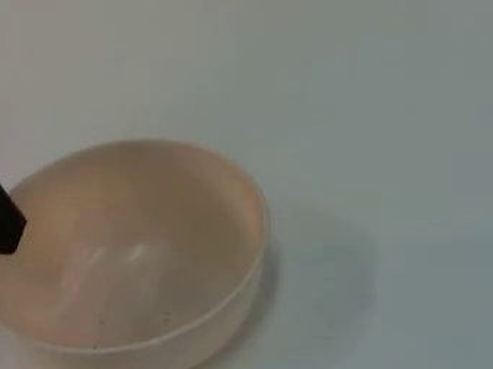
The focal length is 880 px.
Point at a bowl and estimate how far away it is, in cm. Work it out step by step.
Pixel: (131, 280)
Opposite edges: (14, 189), (243, 319)
Span in the image = √((243 − 14)² + (319 − 189)²) = 263 px
Physical span ≈ 14.1 cm
Distance from the camera = focal length × physical span / span in the image = 880 × 14.1 / 263 = 47.2 cm
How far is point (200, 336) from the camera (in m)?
0.417
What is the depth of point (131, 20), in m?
0.688
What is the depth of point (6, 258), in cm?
45.1
